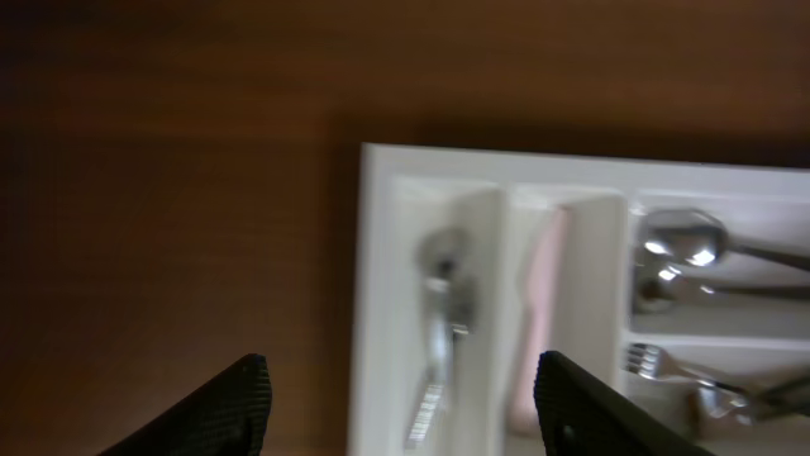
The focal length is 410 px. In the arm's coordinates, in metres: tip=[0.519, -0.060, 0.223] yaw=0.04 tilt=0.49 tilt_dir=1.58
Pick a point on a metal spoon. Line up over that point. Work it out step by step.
Metal spoon: at (681, 234)
Where the gripper would land: (399, 281)
Error right in the image ≈ 0.220 m
Error up in the image ≈ 0.038 m
Image right, in the arm's axes = (cos(yaw), sin(yaw)) = (cos(0.04), sin(0.04)) = (0.999, 0.040)
Image up, in the arm's axes = (-sin(yaw), cos(yaw)) = (-0.040, 0.999)
Move = error right * image right + error up * image up = 0.220 * (0.999, 0.040) + 0.038 * (-0.040, 0.999) = (0.218, 0.047) m
Target = tip + move = (0.519, -0.060) + (0.218, 0.047) = (0.737, -0.013) m
Distance to move = sqrt(0.218^2 + 0.047^2) = 0.223 m
Lined up to begin with (within 0.02 m)? 0.223 >= 0.02, so no
